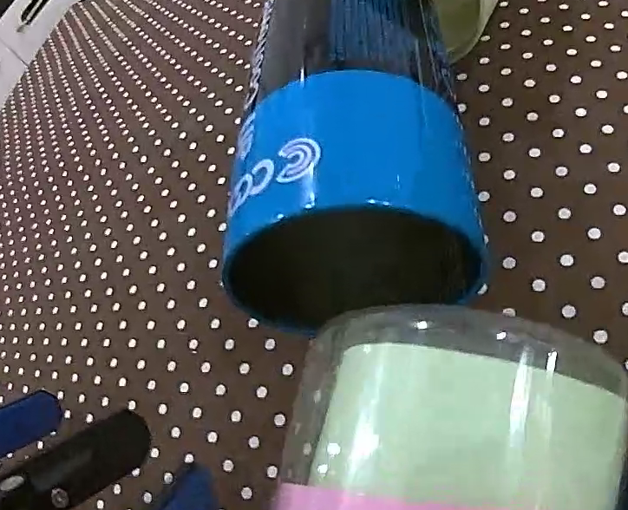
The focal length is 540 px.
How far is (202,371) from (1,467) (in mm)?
133

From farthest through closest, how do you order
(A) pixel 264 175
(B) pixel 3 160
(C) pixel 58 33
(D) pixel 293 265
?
(C) pixel 58 33 > (B) pixel 3 160 > (D) pixel 293 265 > (A) pixel 264 175

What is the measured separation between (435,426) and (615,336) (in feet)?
0.249

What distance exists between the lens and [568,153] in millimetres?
154

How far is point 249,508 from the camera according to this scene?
0.483ft

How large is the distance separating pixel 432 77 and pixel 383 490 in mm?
103

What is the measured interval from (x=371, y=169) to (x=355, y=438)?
0.176ft

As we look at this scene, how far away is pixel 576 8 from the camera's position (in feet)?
0.604

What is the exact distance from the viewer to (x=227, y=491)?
15.3 centimetres

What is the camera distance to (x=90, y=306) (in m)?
0.229

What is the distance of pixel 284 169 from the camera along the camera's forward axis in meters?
0.114

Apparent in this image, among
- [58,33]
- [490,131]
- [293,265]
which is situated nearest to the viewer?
[293,265]

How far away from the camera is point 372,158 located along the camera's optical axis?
0.358 ft

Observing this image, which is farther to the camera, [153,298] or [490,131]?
[153,298]

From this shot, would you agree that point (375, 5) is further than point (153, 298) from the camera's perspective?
No

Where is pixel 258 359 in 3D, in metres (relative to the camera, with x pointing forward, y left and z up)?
(0.171, 0.019, -0.033)

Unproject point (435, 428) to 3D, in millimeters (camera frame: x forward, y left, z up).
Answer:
(75, -18, -26)

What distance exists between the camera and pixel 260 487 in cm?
14.9

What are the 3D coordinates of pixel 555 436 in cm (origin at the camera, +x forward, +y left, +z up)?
(7.2, -3.6, -2.8)

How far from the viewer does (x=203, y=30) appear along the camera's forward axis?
31.1 centimetres

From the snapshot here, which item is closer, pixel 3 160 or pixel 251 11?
pixel 251 11

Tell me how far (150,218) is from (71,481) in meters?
0.137

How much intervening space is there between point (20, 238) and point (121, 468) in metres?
0.216
